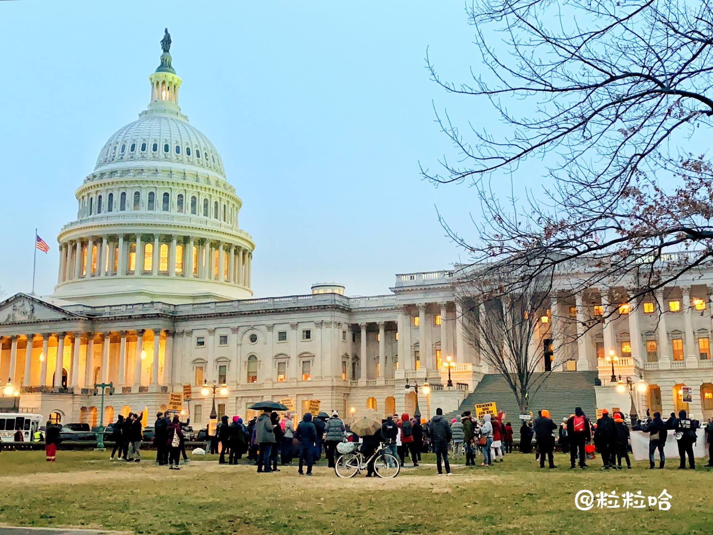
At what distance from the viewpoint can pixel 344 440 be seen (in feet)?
97.5

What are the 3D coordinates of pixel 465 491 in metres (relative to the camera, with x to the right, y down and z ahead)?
(2.49, 5.10, 19.11)

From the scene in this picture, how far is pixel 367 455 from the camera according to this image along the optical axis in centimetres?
2458

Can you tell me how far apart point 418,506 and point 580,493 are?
356 cm

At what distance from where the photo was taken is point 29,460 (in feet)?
115

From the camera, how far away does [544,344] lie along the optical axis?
228 ft

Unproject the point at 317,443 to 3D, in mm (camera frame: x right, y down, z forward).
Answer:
(-1397, 6320, 30172)

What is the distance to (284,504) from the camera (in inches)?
664

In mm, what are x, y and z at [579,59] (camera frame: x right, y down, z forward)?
(3071, -2861, 11547)

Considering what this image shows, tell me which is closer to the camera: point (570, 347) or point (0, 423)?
point (0, 423)

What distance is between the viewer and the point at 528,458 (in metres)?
33.0

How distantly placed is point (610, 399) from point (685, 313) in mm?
17506

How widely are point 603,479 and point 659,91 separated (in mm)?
12901

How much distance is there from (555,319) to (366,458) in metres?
48.0

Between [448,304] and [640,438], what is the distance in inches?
1998

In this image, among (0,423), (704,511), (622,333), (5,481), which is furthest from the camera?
(622,333)

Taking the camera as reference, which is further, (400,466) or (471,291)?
(471,291)

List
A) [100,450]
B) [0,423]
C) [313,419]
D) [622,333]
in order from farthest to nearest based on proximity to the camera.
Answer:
[622,333]
[0,423]
[100,450]
[313,419]

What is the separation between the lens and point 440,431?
24625mm

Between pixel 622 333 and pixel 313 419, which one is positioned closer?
pixel 313 419

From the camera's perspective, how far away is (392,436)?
2766 cm

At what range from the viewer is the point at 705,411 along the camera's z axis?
240 feet

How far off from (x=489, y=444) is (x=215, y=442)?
15.6 meters
